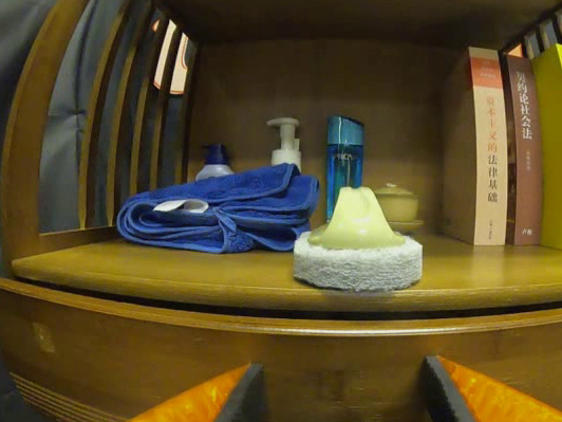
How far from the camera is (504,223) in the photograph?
330 mm

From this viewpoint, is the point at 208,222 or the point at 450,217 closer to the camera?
the point at 208,222

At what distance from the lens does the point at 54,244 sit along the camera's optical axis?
26.9 cm

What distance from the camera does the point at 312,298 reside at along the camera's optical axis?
17.2cm

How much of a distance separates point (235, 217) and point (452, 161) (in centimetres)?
33.0

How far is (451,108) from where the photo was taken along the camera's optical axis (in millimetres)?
438

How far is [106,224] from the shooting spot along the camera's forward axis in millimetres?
360

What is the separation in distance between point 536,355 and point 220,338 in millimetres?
164

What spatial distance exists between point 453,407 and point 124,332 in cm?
16.2

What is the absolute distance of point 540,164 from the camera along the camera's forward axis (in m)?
0.32

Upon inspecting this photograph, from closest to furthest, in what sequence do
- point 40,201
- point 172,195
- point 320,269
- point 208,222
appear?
point 320,269 → point 208,222 → point 172,195 → point 40,201

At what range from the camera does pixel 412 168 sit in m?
0.51

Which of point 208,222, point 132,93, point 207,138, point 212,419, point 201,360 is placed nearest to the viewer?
point 212,419

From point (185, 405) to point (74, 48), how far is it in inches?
48.25

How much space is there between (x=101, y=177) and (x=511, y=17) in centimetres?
60.6

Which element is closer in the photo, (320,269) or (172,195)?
(320,269)

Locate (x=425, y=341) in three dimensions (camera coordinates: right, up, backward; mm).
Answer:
(65, -69, -139)

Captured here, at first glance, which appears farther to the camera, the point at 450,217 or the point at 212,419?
the point at 450,217

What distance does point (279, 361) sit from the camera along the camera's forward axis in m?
0.15

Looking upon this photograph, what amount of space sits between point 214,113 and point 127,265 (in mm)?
402

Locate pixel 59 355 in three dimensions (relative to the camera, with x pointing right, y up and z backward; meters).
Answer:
(-0.150, -0.102, -0.172)

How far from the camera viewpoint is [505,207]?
0.33 m

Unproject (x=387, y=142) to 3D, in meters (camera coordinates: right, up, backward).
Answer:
(0.164, 0.126, -0.518)
